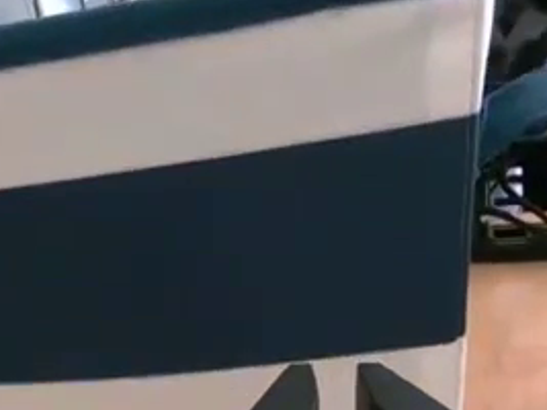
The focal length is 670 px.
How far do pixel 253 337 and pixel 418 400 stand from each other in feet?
0.38

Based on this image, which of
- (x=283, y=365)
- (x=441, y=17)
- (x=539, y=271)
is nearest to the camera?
(x=441, y=17)

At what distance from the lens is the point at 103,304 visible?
7.92 inches

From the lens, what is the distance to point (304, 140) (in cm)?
17.8

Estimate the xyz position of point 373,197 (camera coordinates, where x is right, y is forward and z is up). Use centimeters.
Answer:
(2.7, 18.2, 0.2)

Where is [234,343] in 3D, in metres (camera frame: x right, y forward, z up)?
(-0.012, 0.202, -0.043)

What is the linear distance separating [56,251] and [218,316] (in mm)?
52

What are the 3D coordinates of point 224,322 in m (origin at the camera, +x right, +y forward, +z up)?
(-0.015, 0.199, -0.036)

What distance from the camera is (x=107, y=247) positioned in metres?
0.19

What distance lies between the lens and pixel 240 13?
16.8 cm

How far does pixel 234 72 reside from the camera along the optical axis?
172 millimetres

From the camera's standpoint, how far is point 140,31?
0.17 m

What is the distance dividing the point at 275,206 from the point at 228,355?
52mm

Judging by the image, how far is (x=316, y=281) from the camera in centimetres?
19.2

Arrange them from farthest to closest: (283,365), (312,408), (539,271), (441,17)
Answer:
(539,271) → (283,365) → (441,17) → (312,408)

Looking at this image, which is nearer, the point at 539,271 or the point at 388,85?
the point at 388,85

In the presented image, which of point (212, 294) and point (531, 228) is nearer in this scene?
point (212, 294)

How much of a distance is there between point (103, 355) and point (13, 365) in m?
0.03

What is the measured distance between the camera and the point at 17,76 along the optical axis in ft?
0.58

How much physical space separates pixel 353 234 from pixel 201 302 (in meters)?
0.05

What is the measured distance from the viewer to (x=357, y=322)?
0.641 feet

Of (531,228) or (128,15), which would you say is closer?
(128,15)

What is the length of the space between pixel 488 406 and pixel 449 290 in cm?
28.5
